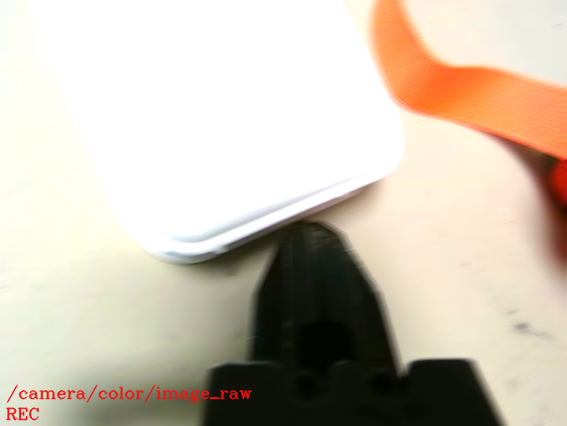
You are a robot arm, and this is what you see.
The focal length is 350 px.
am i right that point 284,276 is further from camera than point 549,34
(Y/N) N
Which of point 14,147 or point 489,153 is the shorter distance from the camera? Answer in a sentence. In the depth comparison of point 14,147 and point 489,153, the closer one is point 14,147.
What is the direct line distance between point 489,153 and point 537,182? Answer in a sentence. The Euclidean distance from point 489,153 to point 537,182 measures 2.8 centimeters.
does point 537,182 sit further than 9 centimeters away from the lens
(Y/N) Y
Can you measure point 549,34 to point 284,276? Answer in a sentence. Going straight from point 549,34 to point 284,276 covers 20.3 centimeters.
